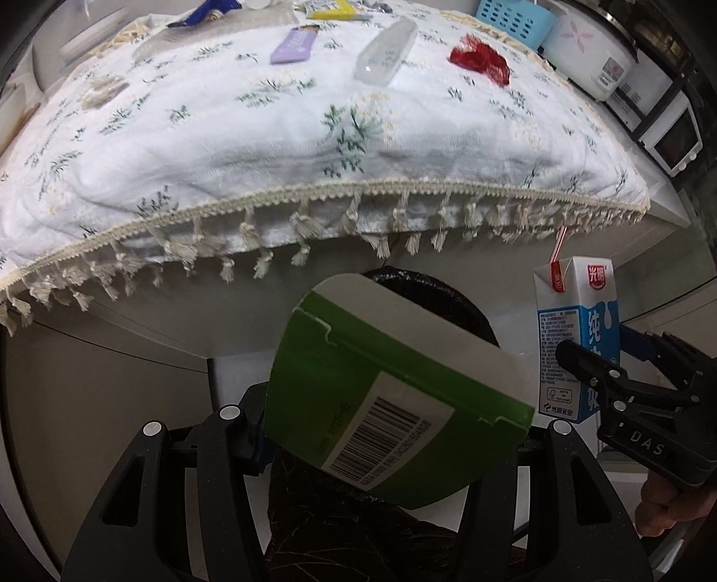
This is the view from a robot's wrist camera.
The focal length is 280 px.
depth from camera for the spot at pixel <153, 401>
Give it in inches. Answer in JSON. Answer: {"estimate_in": 15.6}
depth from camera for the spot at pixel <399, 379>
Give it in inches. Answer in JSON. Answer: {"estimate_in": 2.1}
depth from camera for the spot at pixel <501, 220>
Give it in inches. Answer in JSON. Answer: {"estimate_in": 8.2}
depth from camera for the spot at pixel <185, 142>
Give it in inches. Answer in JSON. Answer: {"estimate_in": 4.0}
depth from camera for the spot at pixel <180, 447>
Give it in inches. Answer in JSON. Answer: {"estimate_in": 2.5}
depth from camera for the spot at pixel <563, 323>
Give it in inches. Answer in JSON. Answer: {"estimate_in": 5.6}
